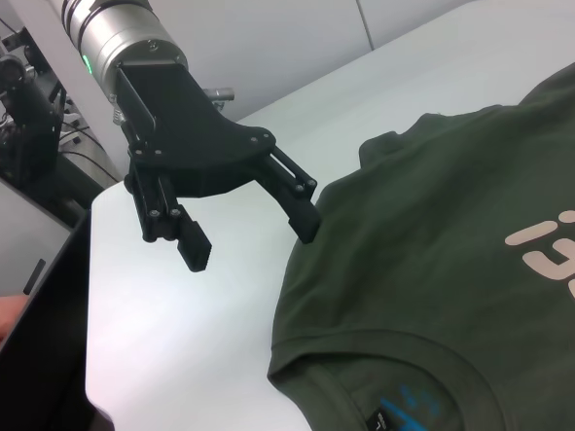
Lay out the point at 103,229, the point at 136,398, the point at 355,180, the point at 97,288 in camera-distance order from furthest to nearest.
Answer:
the point at 103,229 > the point at 97,288 > the point at 355,180 > the point at 136,398

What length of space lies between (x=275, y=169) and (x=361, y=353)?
0.131 meters

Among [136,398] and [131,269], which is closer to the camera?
[136,398]

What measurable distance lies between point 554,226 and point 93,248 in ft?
1.534

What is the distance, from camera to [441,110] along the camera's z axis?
592 millimetres

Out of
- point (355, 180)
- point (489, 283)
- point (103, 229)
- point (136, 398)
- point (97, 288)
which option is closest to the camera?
point (489, 283)

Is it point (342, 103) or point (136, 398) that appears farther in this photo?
point (342, 103)

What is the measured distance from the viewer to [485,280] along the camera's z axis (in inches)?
14.88

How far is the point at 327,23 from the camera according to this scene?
31.46 inches

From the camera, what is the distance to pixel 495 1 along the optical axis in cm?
77.2

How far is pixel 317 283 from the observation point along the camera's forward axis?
42.6 cm

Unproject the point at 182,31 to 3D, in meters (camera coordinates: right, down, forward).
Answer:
(-0.131, -0.229, 0.738)

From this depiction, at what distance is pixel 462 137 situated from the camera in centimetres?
51.1

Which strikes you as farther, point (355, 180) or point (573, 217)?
point (355, 180)

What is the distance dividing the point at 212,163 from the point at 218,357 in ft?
0.571

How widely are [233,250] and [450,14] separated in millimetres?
489

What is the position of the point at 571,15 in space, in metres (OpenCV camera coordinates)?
(0.310, -0.219, 0.647)

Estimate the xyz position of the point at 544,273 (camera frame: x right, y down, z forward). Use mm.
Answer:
(158, 36, 364)

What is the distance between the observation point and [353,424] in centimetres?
32.8

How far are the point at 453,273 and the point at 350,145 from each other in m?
0.248

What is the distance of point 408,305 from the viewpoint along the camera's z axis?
1.270 ft

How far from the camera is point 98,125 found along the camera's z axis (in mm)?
766

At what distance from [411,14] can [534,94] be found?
0.350m
